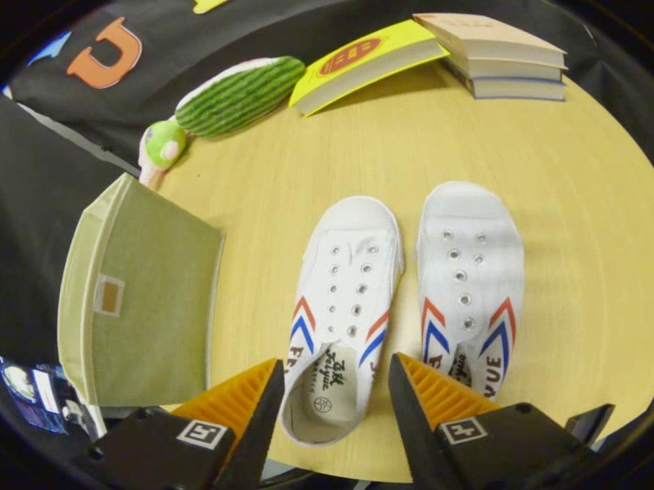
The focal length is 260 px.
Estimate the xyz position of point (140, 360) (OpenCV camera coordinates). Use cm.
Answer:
(-19.8, 13.5, 19.3)

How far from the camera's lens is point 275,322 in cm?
26.7

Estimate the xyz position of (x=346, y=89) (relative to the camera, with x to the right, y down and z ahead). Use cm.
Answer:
(2.8, -27.9, 33.6)

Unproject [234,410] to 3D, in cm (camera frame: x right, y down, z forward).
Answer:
(-3.9, 7.7, 8.1)

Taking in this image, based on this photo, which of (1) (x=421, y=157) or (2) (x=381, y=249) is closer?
(2) (x=381, y=249)

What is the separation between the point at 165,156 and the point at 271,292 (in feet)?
1.608

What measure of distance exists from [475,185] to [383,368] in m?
0.205

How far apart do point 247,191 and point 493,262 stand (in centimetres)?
33.9

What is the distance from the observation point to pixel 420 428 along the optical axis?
68 millimetres

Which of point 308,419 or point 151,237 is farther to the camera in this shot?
point 151,237

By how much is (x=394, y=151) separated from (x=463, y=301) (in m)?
0.229

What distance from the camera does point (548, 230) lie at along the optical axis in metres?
0.191

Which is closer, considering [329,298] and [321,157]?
[329,298]

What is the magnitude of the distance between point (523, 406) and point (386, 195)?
0.848ft

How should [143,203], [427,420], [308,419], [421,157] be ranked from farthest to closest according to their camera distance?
[421,157] → [143,203] → [308,419] → [427,420]

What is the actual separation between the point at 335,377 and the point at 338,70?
45.3 centimetres

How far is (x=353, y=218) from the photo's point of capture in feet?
0.819

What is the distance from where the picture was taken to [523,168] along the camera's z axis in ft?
0.740

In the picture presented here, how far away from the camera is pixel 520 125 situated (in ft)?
0.812

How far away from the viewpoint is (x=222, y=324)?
295 mm

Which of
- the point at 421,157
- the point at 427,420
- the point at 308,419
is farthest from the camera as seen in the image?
the point at 421,157

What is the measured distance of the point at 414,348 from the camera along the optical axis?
20.1 centimetres

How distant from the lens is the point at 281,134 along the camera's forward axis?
41.1cm
